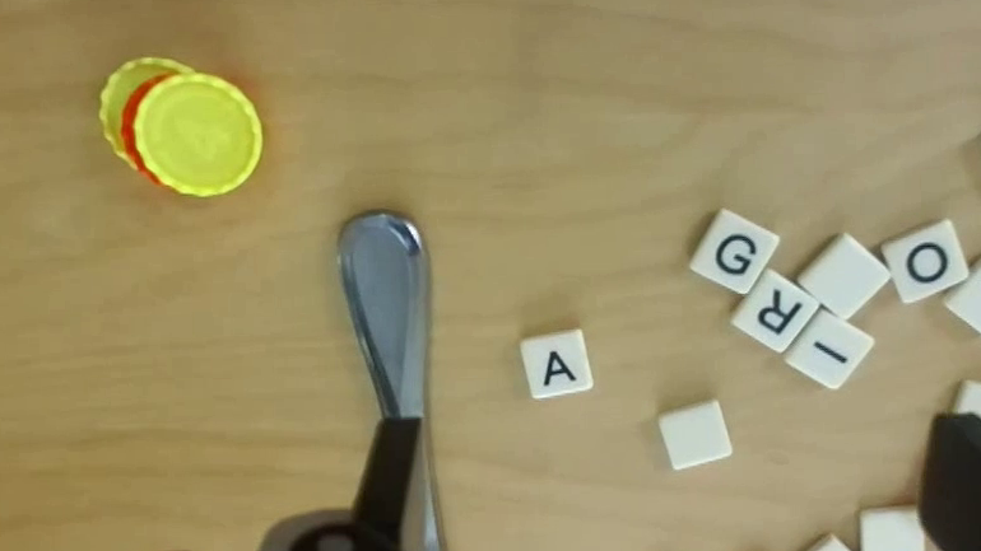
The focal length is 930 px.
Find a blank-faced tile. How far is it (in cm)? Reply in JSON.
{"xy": [846, 274], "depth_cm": 25.7}
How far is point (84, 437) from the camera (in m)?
0.297
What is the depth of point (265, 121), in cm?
25.5
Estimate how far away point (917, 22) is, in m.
0.236
